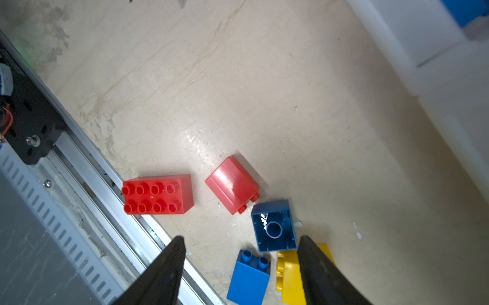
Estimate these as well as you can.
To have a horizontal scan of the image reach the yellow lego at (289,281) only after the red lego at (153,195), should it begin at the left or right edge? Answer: left
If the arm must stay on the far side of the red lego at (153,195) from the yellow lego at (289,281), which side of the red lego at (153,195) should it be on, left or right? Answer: left
